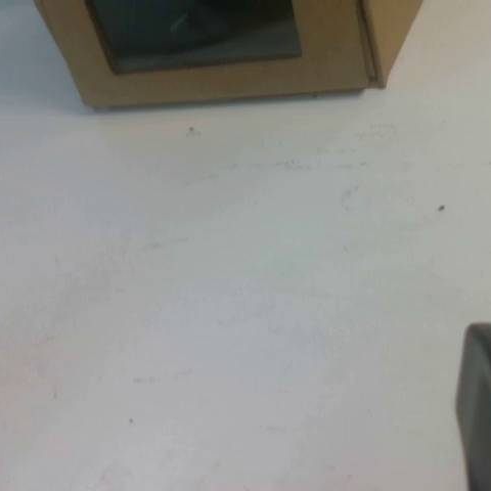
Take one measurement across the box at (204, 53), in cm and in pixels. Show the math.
Physical size: about 28.6 cm
Opposite edges: (62, 53), (397, 53)
Size in pixels = 397 - 62 = 335 px
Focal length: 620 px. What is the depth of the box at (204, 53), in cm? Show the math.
Distance from the camera = focal length * physical size / size in pixels = 620 * 28.6 / 335 = 52.9 cm
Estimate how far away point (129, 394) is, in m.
0.316
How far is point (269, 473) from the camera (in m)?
0.263
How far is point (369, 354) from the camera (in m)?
0.294
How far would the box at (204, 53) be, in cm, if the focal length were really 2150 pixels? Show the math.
Distance from the camera = focal length * physical size / size in pixels = 2150 * 28.6 / 335 = 183.6 cm
